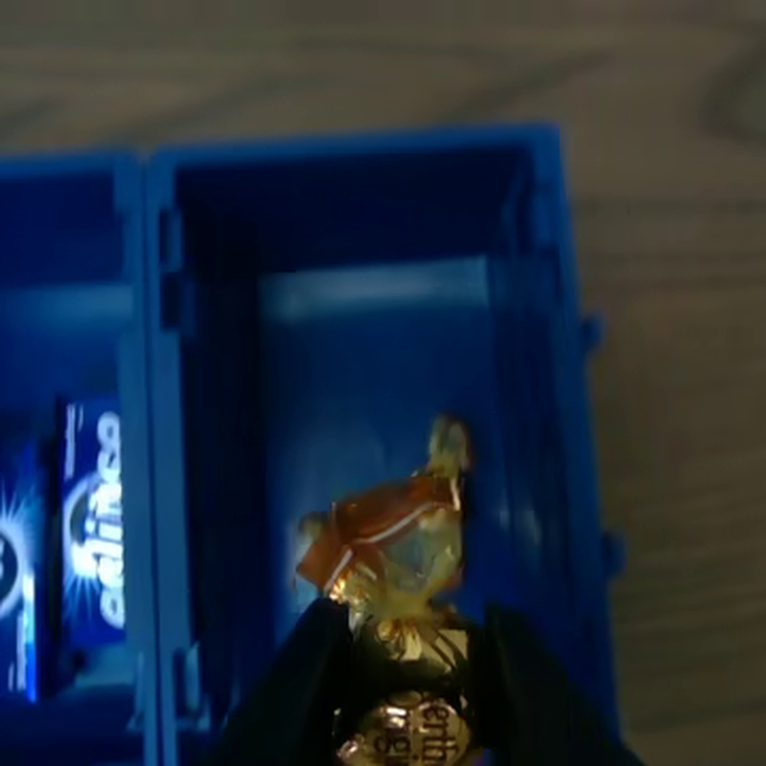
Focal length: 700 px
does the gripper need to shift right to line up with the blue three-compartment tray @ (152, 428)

no

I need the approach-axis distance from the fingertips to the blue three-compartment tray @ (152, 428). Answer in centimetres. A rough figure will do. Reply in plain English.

The blue three-compartment tray @ (152, 428) lies ahead of the gripper tips, along the gripper axis, by 6 cm.

